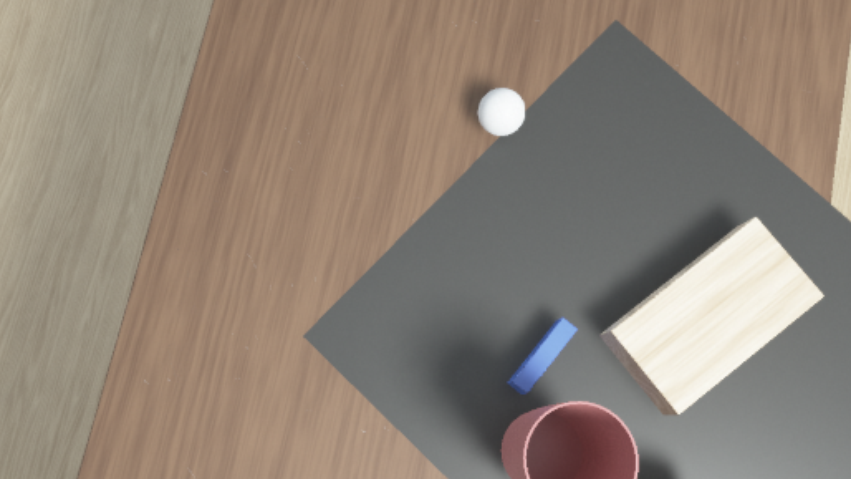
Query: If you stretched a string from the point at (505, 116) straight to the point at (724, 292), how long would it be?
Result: roughly 24.2 cm
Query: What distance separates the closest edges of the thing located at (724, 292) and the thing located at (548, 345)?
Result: roughly 2.6 cm
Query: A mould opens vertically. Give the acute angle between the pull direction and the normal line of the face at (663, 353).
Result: roughly 0°
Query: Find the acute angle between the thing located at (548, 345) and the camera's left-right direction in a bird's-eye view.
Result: roughly 51°
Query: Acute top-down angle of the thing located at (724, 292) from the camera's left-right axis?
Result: roughly 38°
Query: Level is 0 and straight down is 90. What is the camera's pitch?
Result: roughly 77°
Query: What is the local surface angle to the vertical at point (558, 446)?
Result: roughly 90°
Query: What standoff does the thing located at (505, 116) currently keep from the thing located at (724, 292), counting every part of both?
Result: roughly 19.2 cm
